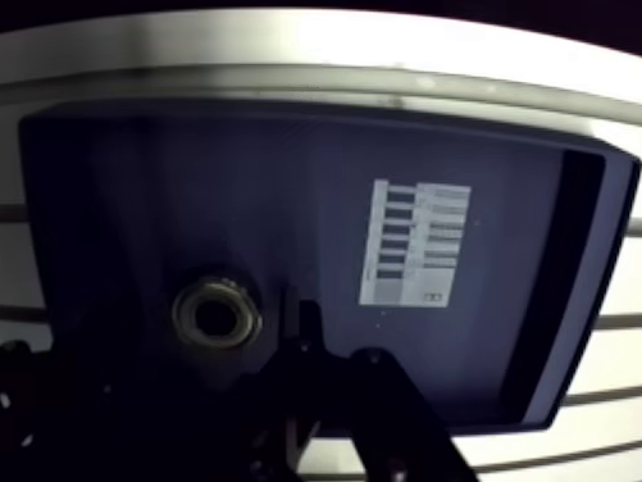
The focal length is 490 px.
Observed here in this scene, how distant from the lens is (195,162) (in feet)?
0.54

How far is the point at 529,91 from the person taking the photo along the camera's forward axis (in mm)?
168

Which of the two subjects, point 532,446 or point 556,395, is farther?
point 532,446

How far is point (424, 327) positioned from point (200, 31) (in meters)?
0.14

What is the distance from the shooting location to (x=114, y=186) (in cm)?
16.4

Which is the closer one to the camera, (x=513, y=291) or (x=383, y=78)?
(x=383, y=78)

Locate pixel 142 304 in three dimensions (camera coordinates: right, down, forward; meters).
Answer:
(-0.070, 0.025, 0.184)

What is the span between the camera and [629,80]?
0.532 ft

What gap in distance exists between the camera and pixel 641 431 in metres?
0.25

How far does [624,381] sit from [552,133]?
0.16 m

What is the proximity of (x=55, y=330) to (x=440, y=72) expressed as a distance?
0.17 metres

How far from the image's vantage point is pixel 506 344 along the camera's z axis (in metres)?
0.20

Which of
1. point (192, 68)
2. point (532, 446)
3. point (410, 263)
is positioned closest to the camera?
point (192, 68)

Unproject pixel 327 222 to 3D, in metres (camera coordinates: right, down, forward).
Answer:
(0.002, -0.007, 0.175)

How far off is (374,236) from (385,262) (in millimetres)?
11

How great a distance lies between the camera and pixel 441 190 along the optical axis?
0.562ft

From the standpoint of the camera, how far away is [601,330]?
0.694ft

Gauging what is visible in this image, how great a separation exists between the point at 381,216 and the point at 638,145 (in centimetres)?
11.8

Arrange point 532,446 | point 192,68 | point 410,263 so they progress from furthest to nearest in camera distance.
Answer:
point 532,446 → point 410,263 → point 192,68

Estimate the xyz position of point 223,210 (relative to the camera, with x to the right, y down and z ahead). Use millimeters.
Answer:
(-34, -11, 172)

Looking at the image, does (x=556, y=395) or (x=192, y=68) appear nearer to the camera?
(x=192, y=68)

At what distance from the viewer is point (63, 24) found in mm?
147

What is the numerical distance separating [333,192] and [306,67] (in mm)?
45
